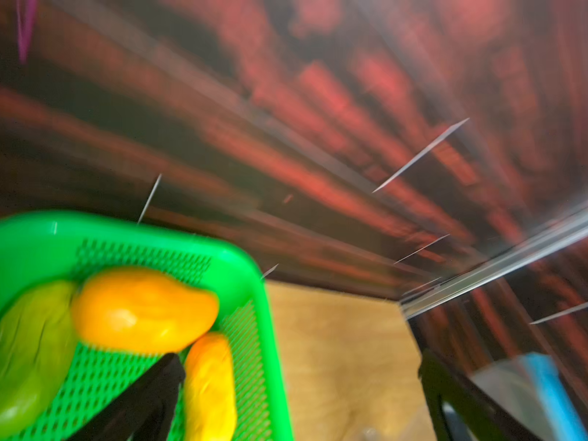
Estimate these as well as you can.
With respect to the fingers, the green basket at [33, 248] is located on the left.
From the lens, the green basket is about 212 mm away.
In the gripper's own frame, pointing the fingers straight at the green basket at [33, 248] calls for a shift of 226 mm to the left and 26 mm down.
